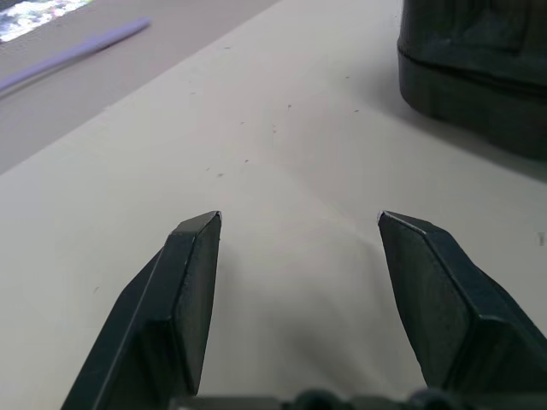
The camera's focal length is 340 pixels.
The distance from the camera to the point at (x=451, y=281) is 6.4 cm.
Measured from the camera, the farther of the point at (x=423, y=93) and the point at (x=453, y=267) is the point at (x=423, y=93).
Of the point at (x=391, y=102) and the point at (x=473, y=285), the one farther from the camera is the point at (x=391, y=102).
The point at (x=146, y=79) has a depth from the camera of 23.6 cm.
The range from the camera to the point at (x=414, y=79) is 15.4 cm.
